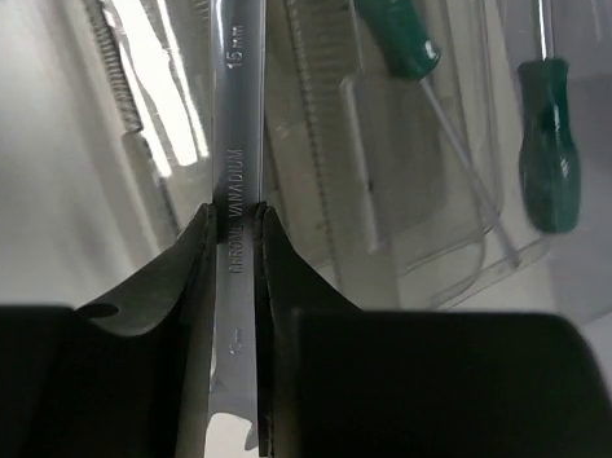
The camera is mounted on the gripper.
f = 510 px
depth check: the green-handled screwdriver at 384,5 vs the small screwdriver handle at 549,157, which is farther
the small screwdriver handle
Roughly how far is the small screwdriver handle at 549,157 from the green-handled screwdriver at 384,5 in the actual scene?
0.140 metres
